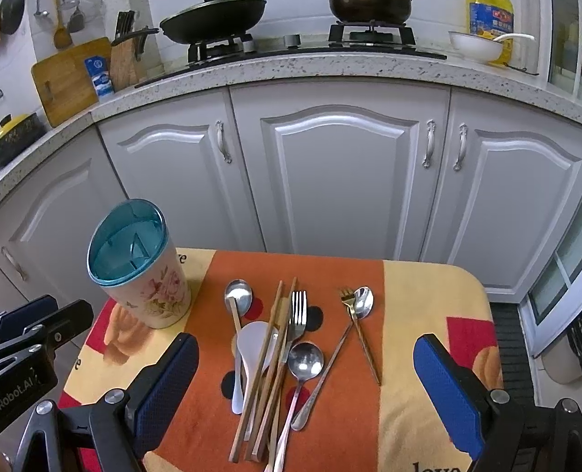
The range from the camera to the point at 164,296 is 32 cm.
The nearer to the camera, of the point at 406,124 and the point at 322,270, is the point at 322,270.
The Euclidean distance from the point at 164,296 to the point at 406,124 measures 52 cm.
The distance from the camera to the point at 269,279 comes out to 40 cm.
